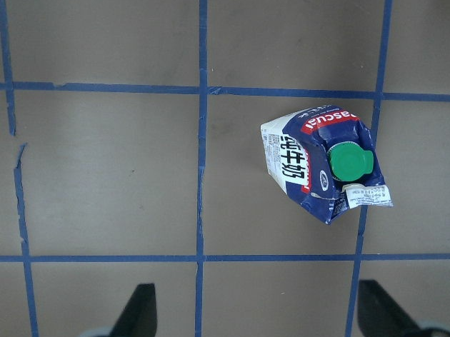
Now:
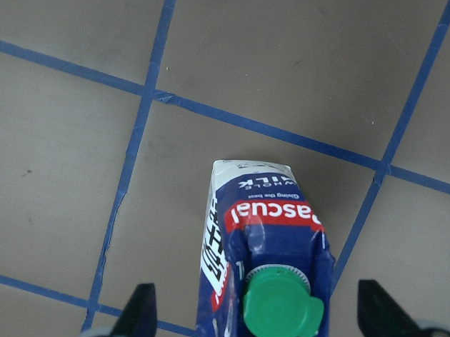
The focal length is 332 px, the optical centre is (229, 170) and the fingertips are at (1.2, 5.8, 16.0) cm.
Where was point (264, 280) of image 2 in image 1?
[338, 149]
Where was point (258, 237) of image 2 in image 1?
[326, 132]
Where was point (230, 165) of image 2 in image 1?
[277, 120]
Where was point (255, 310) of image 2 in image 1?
[338, 166]
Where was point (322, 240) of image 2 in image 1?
[360, 124]
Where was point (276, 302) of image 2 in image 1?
[347, 158]
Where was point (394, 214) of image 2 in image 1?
[395, 126]
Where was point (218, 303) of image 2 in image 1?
[308, 187]
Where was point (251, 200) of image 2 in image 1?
[314, 117]
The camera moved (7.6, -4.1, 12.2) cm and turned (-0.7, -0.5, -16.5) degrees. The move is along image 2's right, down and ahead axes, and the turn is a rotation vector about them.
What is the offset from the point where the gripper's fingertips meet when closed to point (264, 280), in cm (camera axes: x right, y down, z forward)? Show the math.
In image 1: (338, 149)
Lens distortion: small
Without the rotation = (338, 149) rotated by (0.7, 0.5, 16.5) degrees = (343, 177)
Disparity in y = 177 - 280 = -103 px
Pixels from centre = 177 - 170 = 7 px
Depth = (focal length · move down - pixels from centre · move ahead) / disparity = (332 · (-4.1) - 7 · 12.2) / (-103) = (-1361.2 - 85.4) / (-103) = -1446.6 / (-103) = 14.0 cm
Right of the camera = (x - centre x) · depth / focal length = (264 - 229) · 14.0 / 332 = 1.5 cm
Down from the camera = (y - centre y) · depth / focal length = (280 - 170) · 14.0 / 332 = 4.6 cm
From the fingertips = (right, down, depth) - fingertips = (1.5, 4.6, 14.0) - (1.2, 5.8, 16.0) = (0.3, -1.2, -2.0) cm
Between the fingers? maybe
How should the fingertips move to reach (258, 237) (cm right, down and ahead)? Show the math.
In image 1: (326, 132)
Lens distortion: small
Without the rotation = (326, 132) rotated by (0.7, 0.5, 16.5) degrees = (337, 157)
Disparity in y = 157 - 237 = -80 px
Pixels from centre = 157 - 170 = -13 px
Depth = (focal length · move down - pixels from centre · move ahead) / disparity = (332 · (-4.1) - (-13) · 12.2) / (-80) = (-1361.2 - (-158.6)) / (-80) = -1202.6 / (-80) = 15.0 cm
Right of the camera = (x - centre x) · depth / focal length = (258 - 229) · 15.0 / 332 = 1.3 cm
Down from the camera = (y - centre y) · depth / focal length = (237 - 170) · 15.0 / 332 = 3.0 cm
From the fingertips = (right, down, depth) - fingertips = (1.3, 3.0, 15.0) - (1.2, 5.8, 16.0) = (0.1, -2.8, -1.0) cm
Between the fingers? no
